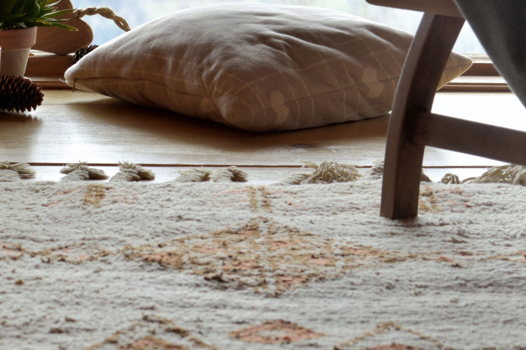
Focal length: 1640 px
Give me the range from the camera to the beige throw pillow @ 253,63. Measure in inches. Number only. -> 70.7
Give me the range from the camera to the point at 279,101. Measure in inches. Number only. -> 70.2
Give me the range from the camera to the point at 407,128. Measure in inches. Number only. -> 58.4
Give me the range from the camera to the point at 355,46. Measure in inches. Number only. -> 73.5
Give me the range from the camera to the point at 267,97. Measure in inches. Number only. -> 70.0
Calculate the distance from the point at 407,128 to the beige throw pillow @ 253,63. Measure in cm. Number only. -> 33.4
